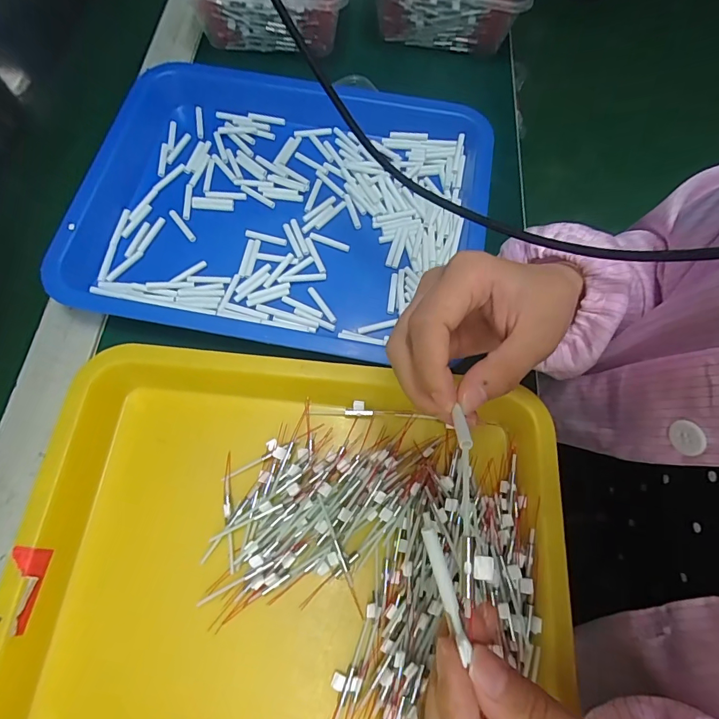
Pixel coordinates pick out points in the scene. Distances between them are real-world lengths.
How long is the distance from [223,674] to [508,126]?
56.9 centimetres

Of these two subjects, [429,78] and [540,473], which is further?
[429,78]

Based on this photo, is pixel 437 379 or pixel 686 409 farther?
pixel 686 409

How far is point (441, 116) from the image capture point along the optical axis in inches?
15.66

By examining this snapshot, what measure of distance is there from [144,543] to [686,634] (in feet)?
1.069

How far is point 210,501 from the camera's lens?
0.308 metres

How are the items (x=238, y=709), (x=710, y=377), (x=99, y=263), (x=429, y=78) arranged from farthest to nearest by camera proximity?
(x=429, y=78) > (x=99, y=263) > (x=238, y=709) > (x=710, y=377)

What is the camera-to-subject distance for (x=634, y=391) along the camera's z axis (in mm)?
282

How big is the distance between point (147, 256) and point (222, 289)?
7.2 cm

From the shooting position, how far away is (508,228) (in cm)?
25.3

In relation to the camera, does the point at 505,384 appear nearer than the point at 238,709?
Yes

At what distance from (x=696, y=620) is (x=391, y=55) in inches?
22.48

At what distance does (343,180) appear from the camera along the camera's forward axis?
0.394 m

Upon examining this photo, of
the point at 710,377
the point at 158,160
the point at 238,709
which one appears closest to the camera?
the point at 710,377

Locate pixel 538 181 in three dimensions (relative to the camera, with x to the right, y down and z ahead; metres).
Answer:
(0.543, -0.539, 1.298)

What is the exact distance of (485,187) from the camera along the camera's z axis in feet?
1.263

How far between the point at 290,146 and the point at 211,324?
20.5 centimetres

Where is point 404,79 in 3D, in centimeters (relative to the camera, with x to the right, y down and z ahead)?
(5.4, -32.9, 50.5)

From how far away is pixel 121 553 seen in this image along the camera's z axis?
0.280m

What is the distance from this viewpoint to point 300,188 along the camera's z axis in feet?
1.276

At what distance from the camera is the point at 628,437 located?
285mm

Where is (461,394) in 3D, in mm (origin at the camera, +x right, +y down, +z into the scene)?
(45, 16, 191)

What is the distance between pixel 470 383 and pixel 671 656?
0.201m
